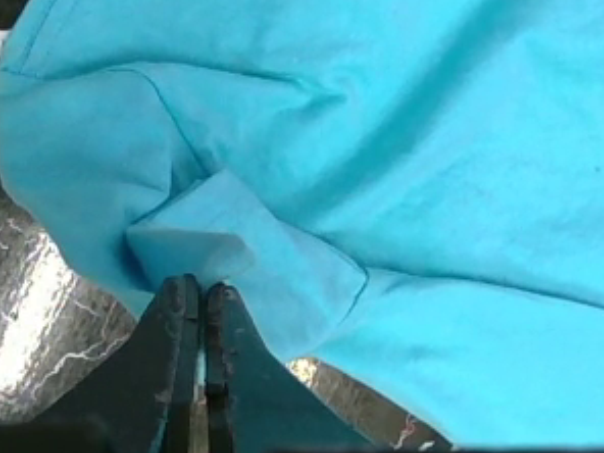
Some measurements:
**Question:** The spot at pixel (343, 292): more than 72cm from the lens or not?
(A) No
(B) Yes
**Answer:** (A)

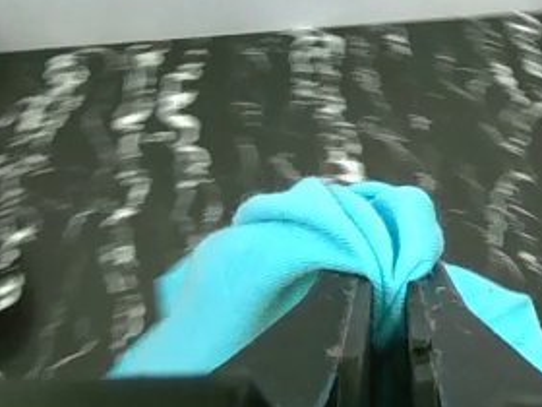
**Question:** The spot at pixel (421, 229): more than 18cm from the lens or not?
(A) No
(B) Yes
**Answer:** (A)

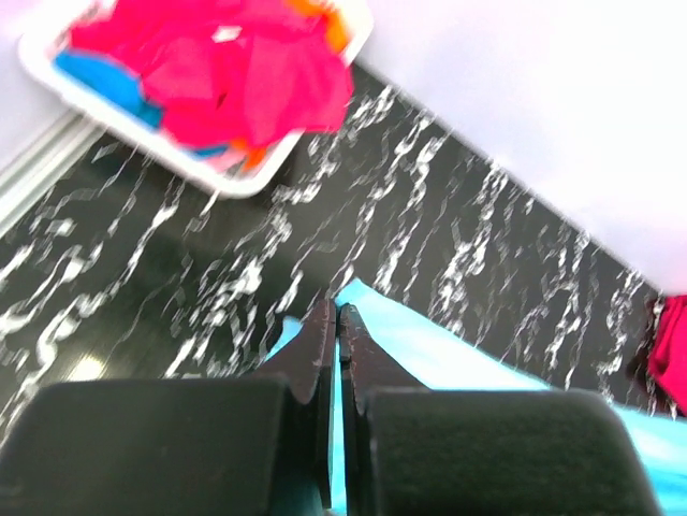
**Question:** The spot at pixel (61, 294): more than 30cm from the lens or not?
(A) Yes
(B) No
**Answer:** (A)

